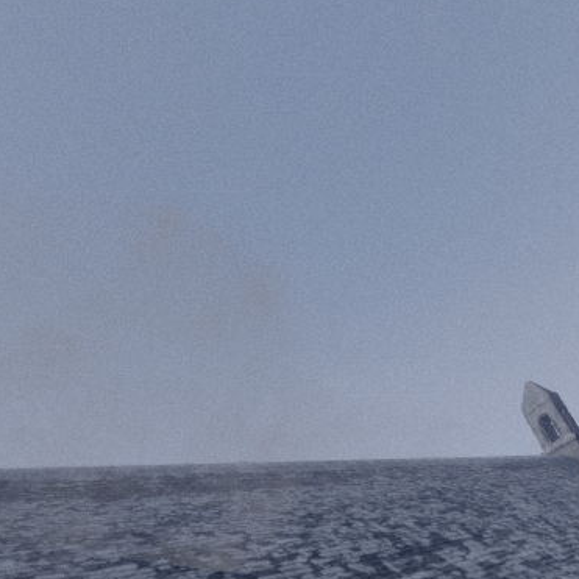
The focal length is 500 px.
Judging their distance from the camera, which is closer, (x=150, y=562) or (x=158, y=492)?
(x=150, y=562)

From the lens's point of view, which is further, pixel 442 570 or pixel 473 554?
pixel 473 554

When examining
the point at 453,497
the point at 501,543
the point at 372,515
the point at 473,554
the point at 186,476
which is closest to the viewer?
the point at 473,554

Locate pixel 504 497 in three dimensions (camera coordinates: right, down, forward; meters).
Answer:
(5.90, 5.69, 12.52)

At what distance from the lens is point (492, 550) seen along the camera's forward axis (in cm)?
860

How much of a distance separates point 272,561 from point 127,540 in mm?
2240

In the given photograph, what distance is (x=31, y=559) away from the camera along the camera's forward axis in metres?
7.04

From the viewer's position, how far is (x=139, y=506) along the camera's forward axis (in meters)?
9.51

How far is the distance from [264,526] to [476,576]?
376 cm

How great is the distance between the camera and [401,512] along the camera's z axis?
10409 millimetres

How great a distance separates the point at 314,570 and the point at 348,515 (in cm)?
280

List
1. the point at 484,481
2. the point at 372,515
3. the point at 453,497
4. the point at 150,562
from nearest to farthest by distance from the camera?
the point at 150,562 < the point at 372,515 < the point at 453,497 < the point at 484,481

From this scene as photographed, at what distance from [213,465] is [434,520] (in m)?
5.23

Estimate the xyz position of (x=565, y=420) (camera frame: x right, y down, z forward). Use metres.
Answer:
(13.10, 6.25, 21.46)

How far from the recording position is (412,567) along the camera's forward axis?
762 centimetres

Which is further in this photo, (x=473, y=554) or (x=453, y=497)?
(x=453, y=497)

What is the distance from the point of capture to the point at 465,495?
12.3 meters

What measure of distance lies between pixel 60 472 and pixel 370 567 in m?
6.29

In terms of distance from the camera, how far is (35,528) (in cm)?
810

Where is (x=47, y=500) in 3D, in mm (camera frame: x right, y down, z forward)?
(-4138, 3769, 9423)

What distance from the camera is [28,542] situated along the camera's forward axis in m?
7.57

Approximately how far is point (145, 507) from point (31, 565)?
2.73 meters

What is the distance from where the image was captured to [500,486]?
1373 cm
